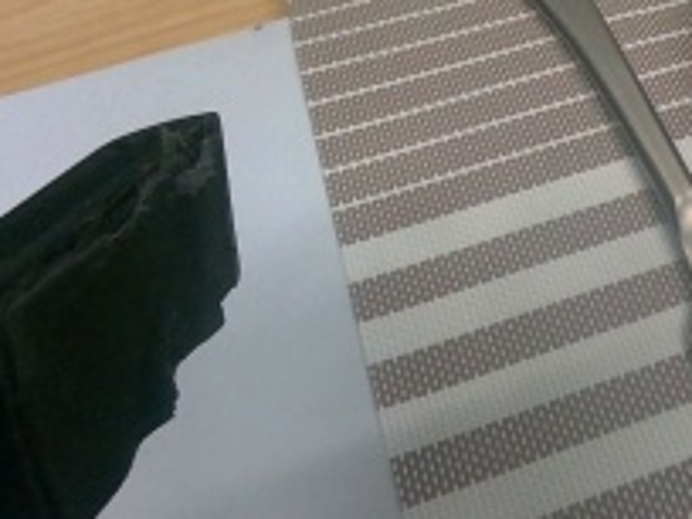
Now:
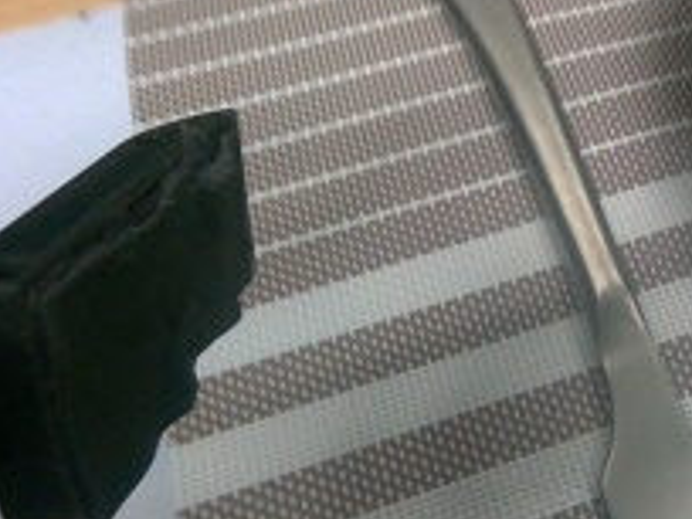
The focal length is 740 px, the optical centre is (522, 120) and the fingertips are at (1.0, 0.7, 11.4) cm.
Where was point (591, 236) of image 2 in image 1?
[669, 167]
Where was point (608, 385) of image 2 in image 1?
[690, 271]
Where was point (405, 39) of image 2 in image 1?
[509, 35]
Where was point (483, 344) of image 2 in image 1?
[590, 246]
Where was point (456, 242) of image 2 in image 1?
[563, 176]
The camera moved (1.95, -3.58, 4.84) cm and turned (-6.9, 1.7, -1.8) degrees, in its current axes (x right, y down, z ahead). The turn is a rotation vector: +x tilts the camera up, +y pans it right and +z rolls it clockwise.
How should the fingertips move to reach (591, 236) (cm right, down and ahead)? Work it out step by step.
Same point in image 1: (669, 167)
Lens distortion: small
Without the rotation = (669, 167) rotated by (6.9, -1.7, 1.8) degrees = (646, 82)
Parallax in y = 82 - 236 = -154 px
Pixels from centre = 82 - 120 = -38 px
Depth = (focal length * move down - pixels from centre * move ahead) / parallax = (740 * (-3.58) - (-38) * 4.84) / (-154) = (-2649.2 - (-183.92)) / (-154) = -2465.28 / (-154) = 16.0 cm
Right of the camera = (x - centre x) * depth / focal length = (591 - 522) * 16.0 / 740 = 1.5 cm
Down from the camera = (y - centre y) * depth / focal length = (236 - 120) * 16.0 / 740 = 2.5 cm
From the fingertips = (right, down, depth) - fingertips = (1.5, 2.5, 16.0) - (1.0, 0.7, 11.4) = (0.5, 1.8, 4.6) cm
Between the fingers? no
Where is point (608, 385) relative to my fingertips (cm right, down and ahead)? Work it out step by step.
Same point in image 1: (690, 271)
Lens distortion: small
Without the rotation = (690, 271) rotated by (6.9, -1.7, 1.8) degrees = (661, 184)
Parallax in y = 184 - 385 = -201 px
Pixels from centre = 184 - 120 = 64 px
Depth = (focal length * move down - pixels from centre * move ahead) / parallax = (740 * (-3.58) - 64 * 4.84) / (-201) = (-2649.2 - 309.76) / (-201) = -2958.96 / (-201) = 14.7 cm
Right of the camera = (x - centre x) * depth / focal length = (608 - 522) * 14.7 / 740 = 1.7 cm
Down from the camera = (y - centre y) * depth / focal length = (385 - 120) * 14.7 / 740 = 5.3 cm
From the fingertips = (right, down, depth) - fingertips = (1.7, 5.3, 14.7) - (1.0, 0.7, 11.4) = (0.7, 4.6, 3.3) cm
Between the fingers? no
